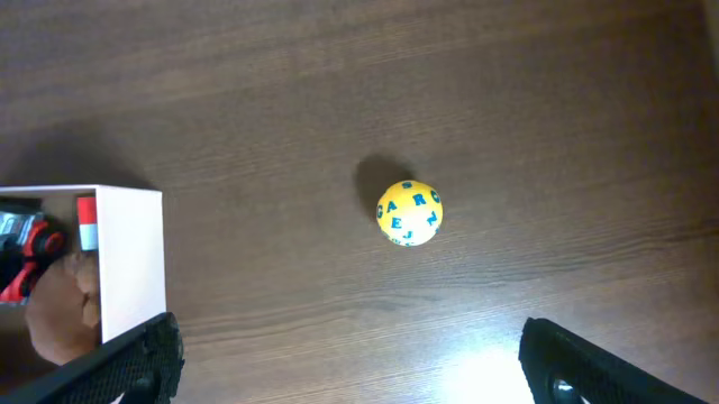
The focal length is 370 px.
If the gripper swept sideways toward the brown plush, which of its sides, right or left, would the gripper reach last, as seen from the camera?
Left.
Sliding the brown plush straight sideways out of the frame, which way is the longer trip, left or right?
Right.
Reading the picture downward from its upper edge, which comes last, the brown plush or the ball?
The brown plush.
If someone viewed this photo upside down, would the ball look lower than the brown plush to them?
Yes.
